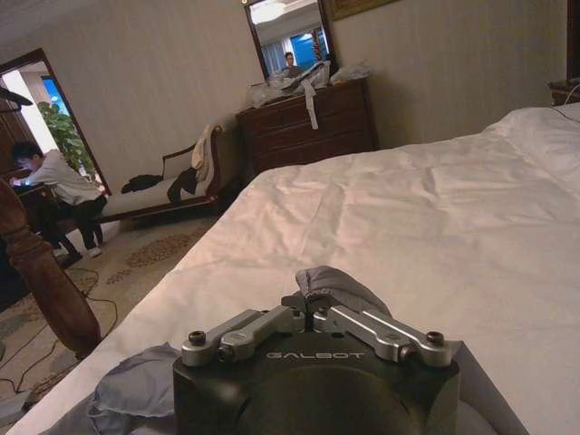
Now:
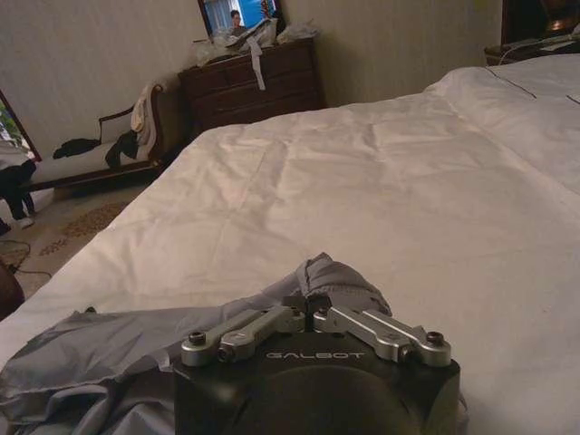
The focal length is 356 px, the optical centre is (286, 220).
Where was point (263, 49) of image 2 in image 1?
[316, 90]
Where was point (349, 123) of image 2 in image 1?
[406, 166]
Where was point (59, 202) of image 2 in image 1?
[124, 233]
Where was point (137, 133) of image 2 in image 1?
[196, 170]
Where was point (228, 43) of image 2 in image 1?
[284, 85]
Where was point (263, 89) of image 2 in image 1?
[316, 128]
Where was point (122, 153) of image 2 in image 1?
[182, 189]
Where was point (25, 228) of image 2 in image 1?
[95, 257]
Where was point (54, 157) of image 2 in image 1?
[123, 191]
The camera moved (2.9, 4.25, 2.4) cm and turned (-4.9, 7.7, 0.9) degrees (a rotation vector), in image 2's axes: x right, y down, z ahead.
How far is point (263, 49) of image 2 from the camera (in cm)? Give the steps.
Match in image 1: (316, 90)
Lens distortion: small
Without the rotation = (316, 90) rotated by (4.9, -7.7, -0.9) degrees = (266, 54)
Shift in y = 54 − 49 = 5 px, too small to triangulate
Depth by eye ≈ 288.7 cm
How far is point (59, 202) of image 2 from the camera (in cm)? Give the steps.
Match in image 1: (124, 233)
Lens distortion: small
Without the rotation = (124, 233) rotated by (4.9, -7.7, -0.9) degrees = (62, 205)
Shift in x = 62 − 59 = 3 px, too small to triangulate
Depth by eye ≈ 363.5 cm
